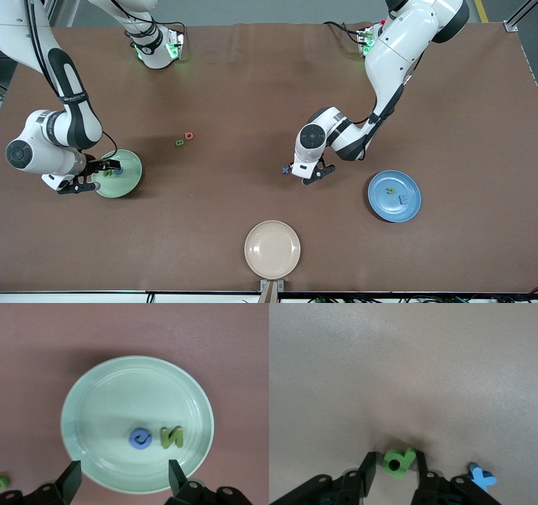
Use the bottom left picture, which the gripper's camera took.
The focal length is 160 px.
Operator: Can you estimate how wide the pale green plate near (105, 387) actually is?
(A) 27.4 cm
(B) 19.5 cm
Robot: (B)
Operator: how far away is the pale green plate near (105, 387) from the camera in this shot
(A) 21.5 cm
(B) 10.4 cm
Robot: (A)
